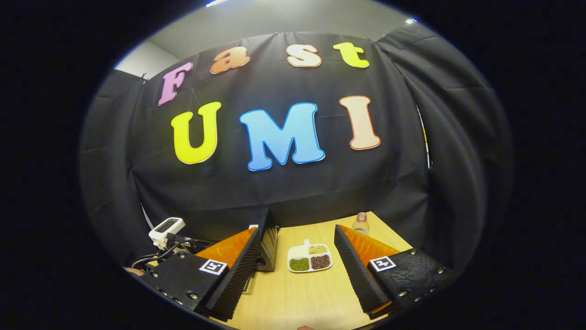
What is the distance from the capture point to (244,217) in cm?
47.7

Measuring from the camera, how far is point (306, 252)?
0.448 metres

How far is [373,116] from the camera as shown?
541mm

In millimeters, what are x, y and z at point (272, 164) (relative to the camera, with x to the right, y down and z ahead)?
(-87, -16, 586)

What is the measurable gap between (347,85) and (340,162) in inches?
15.40

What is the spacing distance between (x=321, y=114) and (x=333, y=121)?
0.189 ft

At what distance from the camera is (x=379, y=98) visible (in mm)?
518

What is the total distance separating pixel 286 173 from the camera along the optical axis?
1.954 feet

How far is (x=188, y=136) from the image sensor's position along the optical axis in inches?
21.15

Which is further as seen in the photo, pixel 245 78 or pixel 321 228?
pixel 321 228

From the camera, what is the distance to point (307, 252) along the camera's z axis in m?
0.448

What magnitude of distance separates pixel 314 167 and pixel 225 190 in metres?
0.412

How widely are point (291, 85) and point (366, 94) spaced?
1.097 feet

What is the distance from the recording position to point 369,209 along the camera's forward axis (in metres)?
0.645

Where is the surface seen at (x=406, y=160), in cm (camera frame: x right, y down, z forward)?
(54.5, -4.2, 55.4)

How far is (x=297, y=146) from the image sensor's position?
56.9cm

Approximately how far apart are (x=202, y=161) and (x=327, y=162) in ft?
1.798

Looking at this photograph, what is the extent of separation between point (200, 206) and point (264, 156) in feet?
1.496

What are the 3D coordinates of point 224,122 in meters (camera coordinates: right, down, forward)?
(-0.293, -0.220, 0.538)
